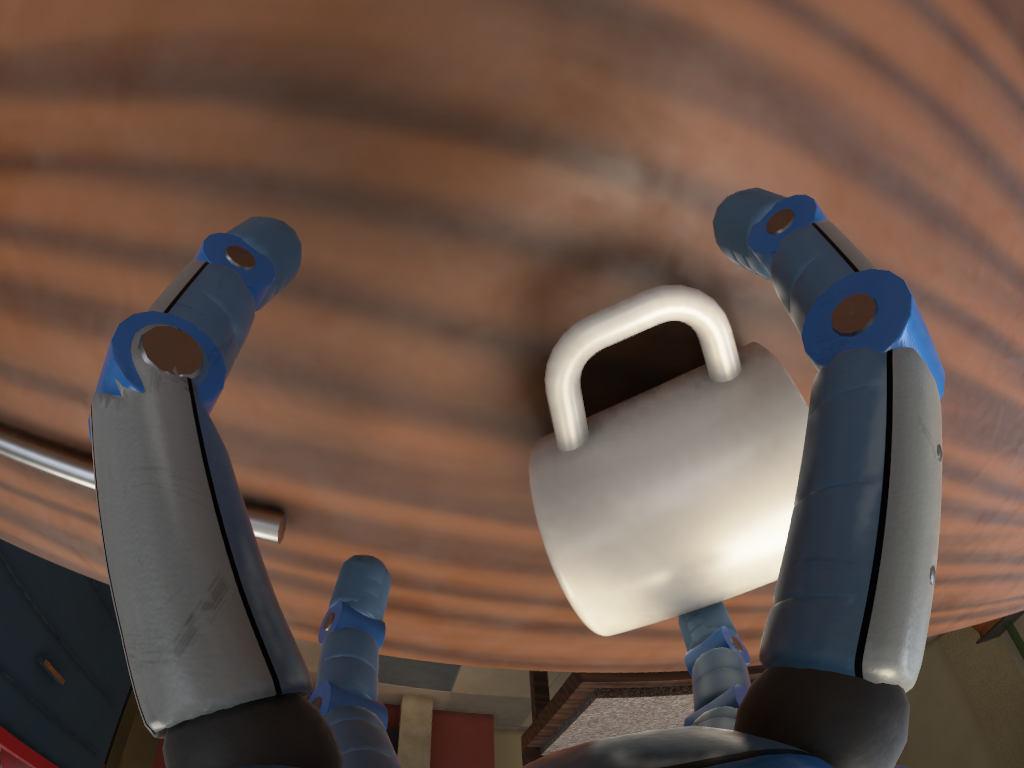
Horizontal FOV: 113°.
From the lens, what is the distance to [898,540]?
0.039 m

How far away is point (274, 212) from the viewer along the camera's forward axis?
15.8 cm

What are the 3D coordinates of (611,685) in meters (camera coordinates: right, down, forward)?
(0.213, 0.644, 0.966)

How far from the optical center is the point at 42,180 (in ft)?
0.451

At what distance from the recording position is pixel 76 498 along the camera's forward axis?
0.232 m

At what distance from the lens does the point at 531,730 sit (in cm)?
118.0

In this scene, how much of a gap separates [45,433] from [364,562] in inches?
8.56

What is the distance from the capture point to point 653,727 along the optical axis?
109.6 cm

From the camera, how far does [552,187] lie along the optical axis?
159 mm

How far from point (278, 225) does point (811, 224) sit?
10.7cm

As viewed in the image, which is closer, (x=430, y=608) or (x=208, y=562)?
(x=208, y=562)

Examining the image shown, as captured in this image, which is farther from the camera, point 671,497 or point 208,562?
point 671,497

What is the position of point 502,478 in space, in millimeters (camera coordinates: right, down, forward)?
(-4, 41, 225)

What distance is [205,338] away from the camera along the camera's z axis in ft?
0.216

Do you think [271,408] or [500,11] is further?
[271,408]

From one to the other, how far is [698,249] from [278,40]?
158mm

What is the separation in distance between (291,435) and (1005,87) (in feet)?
1.165

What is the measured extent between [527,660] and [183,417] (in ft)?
1.079

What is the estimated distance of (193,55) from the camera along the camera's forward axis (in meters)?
0.124

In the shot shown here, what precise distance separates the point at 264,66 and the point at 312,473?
0.552 feet

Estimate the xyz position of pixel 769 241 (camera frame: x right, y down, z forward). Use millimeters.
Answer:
(47, -26, 84)

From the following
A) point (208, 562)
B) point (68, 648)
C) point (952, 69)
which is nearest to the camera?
point (208, 562)

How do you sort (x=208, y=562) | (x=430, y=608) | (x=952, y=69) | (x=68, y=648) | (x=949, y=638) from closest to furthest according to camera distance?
(x=208, y=562) < (x=952, y=69) < (x=430, y=608) < (x=68, y=648) < (x=949, y=638)
